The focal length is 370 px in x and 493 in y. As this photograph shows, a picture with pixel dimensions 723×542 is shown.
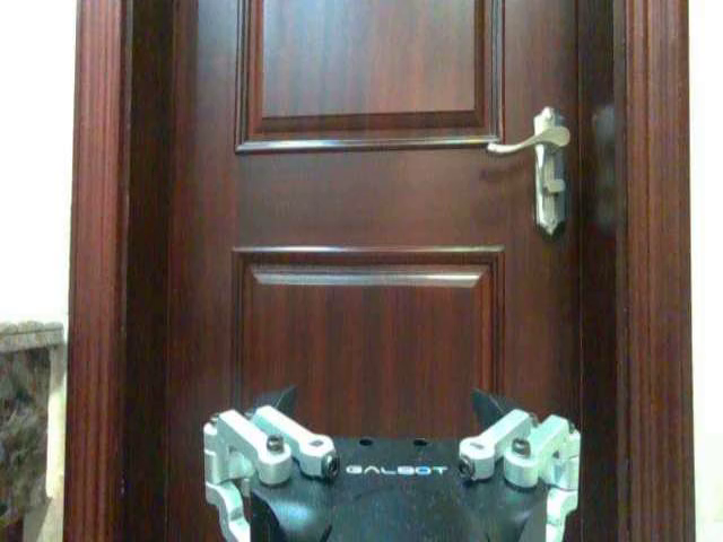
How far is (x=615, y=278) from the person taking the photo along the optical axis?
1.603 feet

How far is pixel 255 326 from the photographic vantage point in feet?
2.056

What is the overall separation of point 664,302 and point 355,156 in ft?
1.509

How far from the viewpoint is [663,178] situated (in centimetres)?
45.9

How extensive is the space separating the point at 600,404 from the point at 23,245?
34.02 inches

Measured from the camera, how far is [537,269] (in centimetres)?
58.4

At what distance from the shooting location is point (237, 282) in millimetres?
631

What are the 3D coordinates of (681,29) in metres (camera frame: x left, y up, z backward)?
(-0.395, 0.231, -0.461)

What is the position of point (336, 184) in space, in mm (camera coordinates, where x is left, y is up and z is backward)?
(55, 115, -620)

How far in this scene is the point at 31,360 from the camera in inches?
19.81

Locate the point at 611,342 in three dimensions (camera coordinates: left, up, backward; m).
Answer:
(-0.330, -0.070, -0.493)

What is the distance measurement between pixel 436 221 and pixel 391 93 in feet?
0.594

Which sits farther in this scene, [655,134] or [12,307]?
[12,307]

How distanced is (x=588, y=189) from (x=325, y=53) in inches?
17.94

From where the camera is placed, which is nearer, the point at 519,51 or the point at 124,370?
the point at 124,370

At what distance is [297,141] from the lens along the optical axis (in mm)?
629

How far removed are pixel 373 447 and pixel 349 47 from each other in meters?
0.596

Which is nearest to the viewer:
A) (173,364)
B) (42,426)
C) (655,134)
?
(655,134)

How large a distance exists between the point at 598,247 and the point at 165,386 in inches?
28.09

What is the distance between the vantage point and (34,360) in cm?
50.7

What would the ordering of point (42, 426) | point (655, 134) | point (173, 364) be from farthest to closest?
1. point (173, 364)
2. point (42, 426)
3. point (655, 134)

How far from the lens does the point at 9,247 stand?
1.788ft
